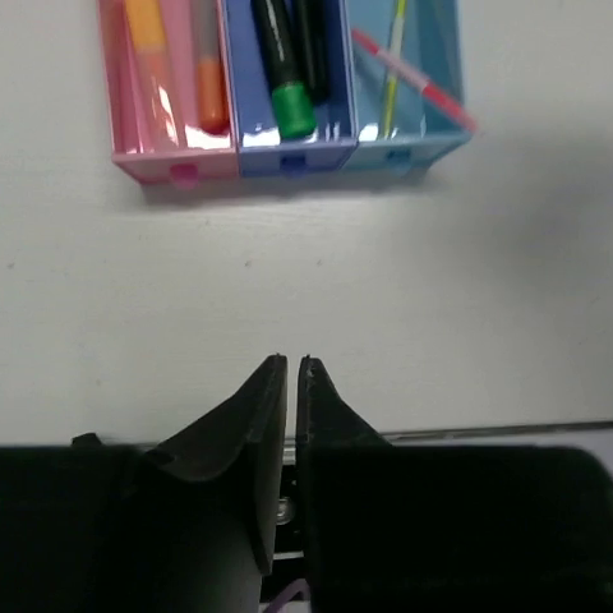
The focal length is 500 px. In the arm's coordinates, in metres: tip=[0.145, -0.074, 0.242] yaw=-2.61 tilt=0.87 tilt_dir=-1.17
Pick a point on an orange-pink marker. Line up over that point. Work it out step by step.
Orange-pink marker: pixel (146, 24)
Going straight down, the gripper lands at: (258, 326)
Offset right in the image ≈ -0.078 m
Offset up in the image ≈ 0.212 m
Image right, in the arm's axes = (cos(yaw), sin(yaw)) = (cos(-2.61), sin(-2.61)) = (-0.862, -0.507)
Image up, in the arm's axes = (-sin(yaw), cos(yaw)) = (0.507, -0.862)
Move = offset right × image right + offset up × image up = -0.078 × (-0.862, -0.507) + 0.212 × (0.507, -0.862) = (0.175, -0.143) m
Goal = tip + move = (0.145, -0.074) + (0.175, -0.143) = (0.320, -0.217) m
Length of the move = √(0.175² + (-0.143)²) = 0.226 m
Lined up before the move (within 0.02 m)? 0.226 ≥ 0.02, so no
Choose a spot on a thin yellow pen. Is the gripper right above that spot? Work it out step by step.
Thin yellow pen: pixel (395, 45)
Going straight down, the gripper lands at: (258, 326)
Offset right in the image ≈ 0.102 m
Offset up in the image ≈ 0.213 m
Image right, in the arm's axes = (cos(yaw), sin(yaw)) = (cos(-2.61), sin(-2.61)) = (-0.862, -0.507)
Image up, in the arm's axes = (-sin(yaw), cos(yaw)) = (0.507, -0.862)
Move = offset right × image right + offset up × image up = 0.102 × (-0.862, -0.507) + 0.213 × (0.507, -0.862) = (0.020, -0.235) m
Goal = tip + move = (0.145, -0.074) + (0.020, -0.235) = (0.165, -0.309) m
Length of the move = √(0.020² + (-0.235)²) = 0.236 m
Lined up (within 0.02 m)? 0.236 ≥ 0.02, so no
